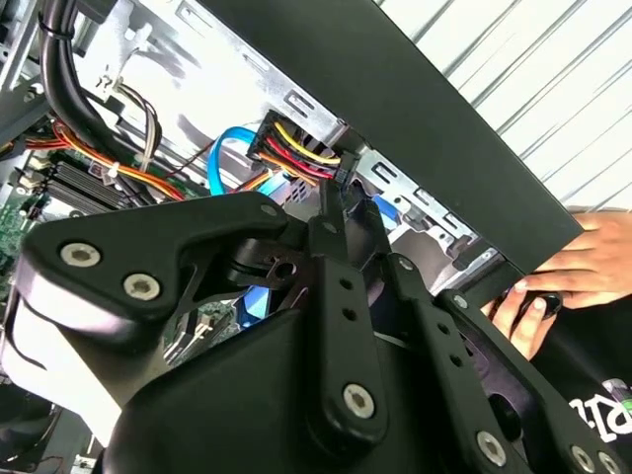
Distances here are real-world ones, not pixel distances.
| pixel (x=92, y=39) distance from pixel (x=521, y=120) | 33.7 centimetres |
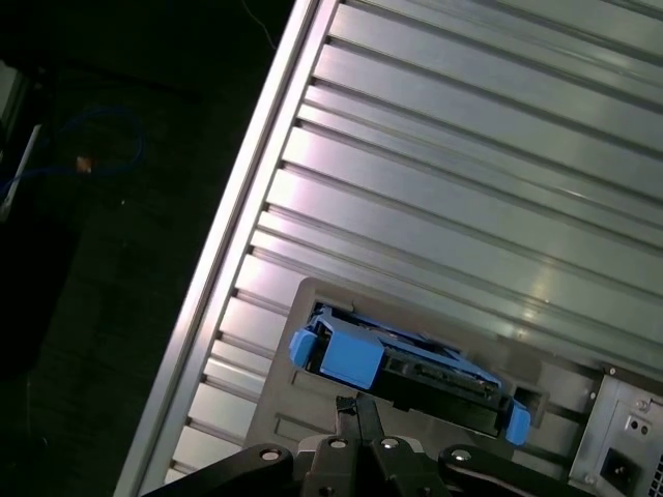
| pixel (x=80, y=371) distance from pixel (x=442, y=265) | 117.5 centimetres |
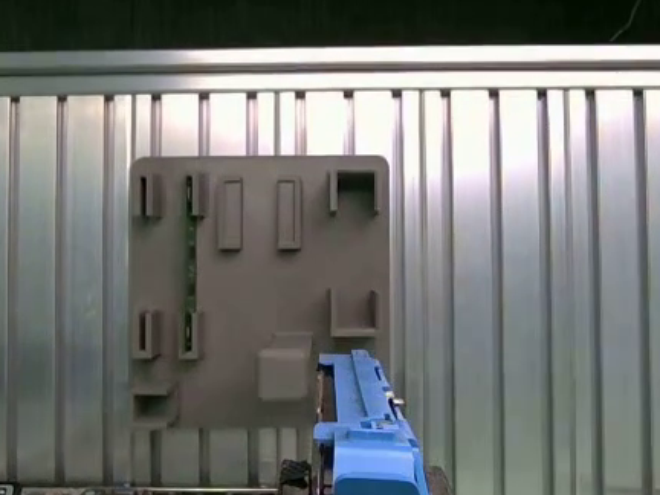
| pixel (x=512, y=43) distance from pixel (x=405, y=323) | 98.8 centimetres |
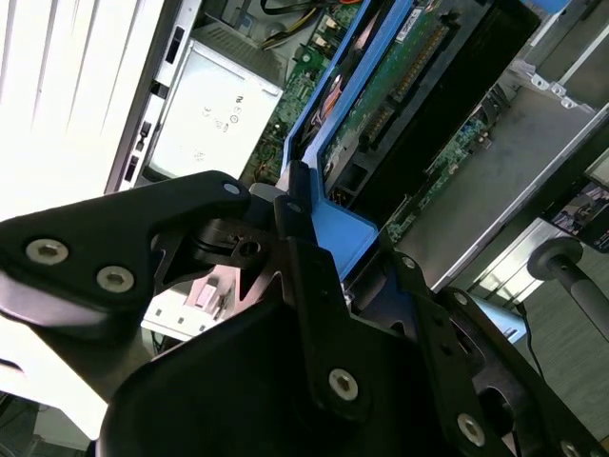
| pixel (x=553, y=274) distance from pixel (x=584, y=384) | 220.8 centimetres |
